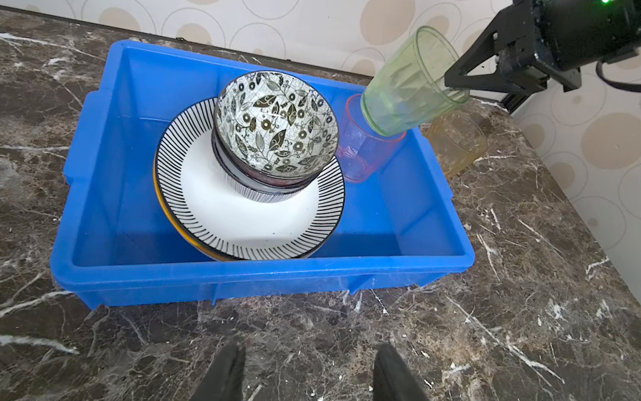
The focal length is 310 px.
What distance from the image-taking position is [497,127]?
0.709 metres

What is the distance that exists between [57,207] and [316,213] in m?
0.263

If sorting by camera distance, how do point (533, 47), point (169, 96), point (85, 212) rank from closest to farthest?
1. point (85, 212)
2. point (533, 47)
3. point (169, 96)

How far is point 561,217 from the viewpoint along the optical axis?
61.1 centimetres

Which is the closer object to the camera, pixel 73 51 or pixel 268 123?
pixel 268 123

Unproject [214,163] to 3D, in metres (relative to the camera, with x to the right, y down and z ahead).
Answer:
(-0.119, -0.039, 0.345)

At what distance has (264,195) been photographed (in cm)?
29.2

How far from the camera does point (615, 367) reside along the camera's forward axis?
0.465 m

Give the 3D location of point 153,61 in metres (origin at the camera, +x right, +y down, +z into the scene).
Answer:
(-0.181, -0.140, 0.325)

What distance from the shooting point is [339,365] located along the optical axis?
0.327 meters

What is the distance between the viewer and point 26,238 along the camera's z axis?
27.9 cm

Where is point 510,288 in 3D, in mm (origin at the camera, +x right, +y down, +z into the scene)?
(272, 117, 469)

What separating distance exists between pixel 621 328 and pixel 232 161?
62.7cm

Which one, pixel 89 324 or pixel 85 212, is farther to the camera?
pixel 89 324

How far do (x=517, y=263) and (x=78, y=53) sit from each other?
69.3cm

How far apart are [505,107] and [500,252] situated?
1.581 ft

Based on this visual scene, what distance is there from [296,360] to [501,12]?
1.174 feet

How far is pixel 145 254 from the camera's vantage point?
11.96 inches

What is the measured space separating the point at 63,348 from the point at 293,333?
0.645ft

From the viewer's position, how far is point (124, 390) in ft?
0.833

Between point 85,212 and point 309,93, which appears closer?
point 85,212

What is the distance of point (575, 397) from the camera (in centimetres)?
41.4

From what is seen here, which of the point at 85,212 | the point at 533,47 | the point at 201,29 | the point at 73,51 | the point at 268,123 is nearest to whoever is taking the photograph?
the point at 85,212
